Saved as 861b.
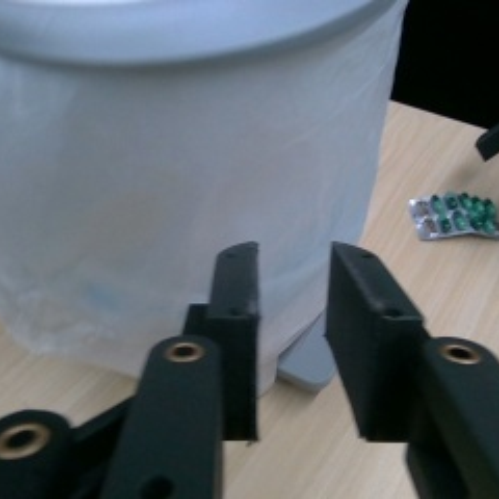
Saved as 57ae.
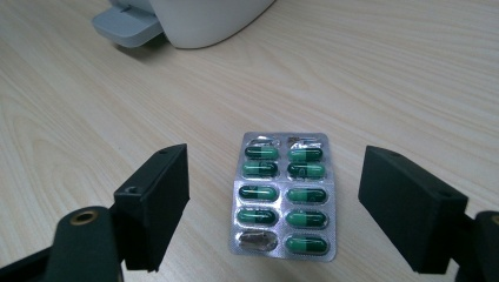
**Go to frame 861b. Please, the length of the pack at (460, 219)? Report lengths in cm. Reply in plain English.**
In the real world, the longest dimension of the pack at (460, 219) is about 7.6 cm.

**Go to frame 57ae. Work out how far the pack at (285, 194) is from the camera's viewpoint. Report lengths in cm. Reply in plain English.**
The photo places the pack at (285, 194) at a depth of 13.9 cm.

